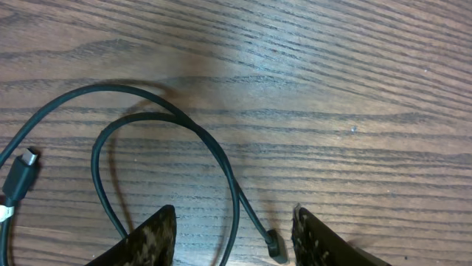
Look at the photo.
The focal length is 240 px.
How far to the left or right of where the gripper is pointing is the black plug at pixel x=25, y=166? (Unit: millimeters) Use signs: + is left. 114
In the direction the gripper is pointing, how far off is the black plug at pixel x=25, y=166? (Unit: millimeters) 37
